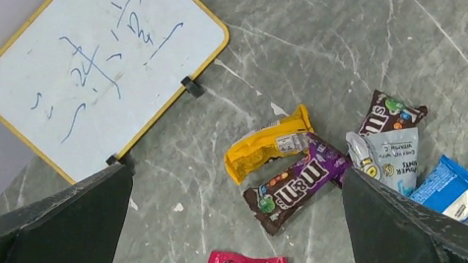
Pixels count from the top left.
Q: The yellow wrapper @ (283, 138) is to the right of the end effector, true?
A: yes
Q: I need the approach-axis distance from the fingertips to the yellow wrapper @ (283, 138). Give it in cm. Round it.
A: roughly 19 centimetres
